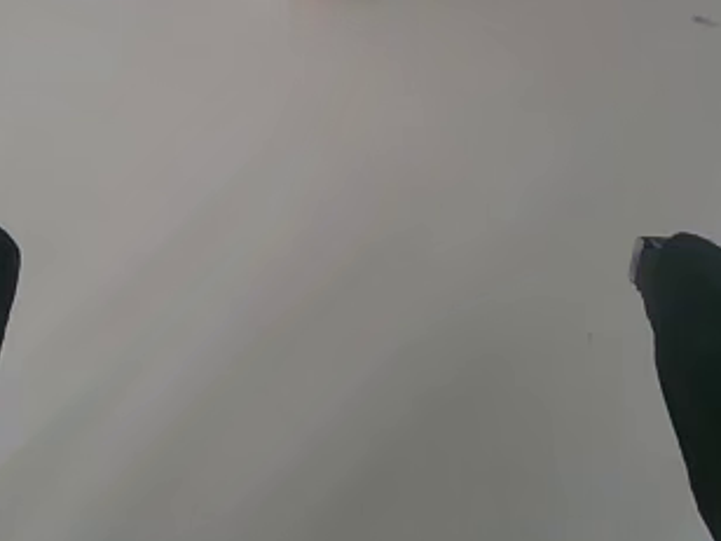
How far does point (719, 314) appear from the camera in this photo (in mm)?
86

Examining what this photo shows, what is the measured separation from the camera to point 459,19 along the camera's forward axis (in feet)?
0.88

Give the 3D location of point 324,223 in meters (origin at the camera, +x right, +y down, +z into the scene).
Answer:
(-0.010, -0.012, 0.235)

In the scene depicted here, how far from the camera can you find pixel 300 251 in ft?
0.76

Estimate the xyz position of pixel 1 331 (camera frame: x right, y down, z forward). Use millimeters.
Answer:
(-38, 7, 94)

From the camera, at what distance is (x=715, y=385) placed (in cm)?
8.8

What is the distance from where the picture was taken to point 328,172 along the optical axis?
0.796 feet

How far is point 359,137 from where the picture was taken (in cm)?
24.8

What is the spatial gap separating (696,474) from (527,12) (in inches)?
7.91

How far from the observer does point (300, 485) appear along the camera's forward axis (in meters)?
0.20

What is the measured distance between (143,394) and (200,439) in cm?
1.7

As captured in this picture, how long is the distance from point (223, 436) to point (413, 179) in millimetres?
83

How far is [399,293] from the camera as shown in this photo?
224mm

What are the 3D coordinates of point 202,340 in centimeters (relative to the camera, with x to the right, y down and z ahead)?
(-3.7, 1.7, 21.8)

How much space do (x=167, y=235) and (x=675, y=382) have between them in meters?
0.16

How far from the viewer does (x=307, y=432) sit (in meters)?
0.21
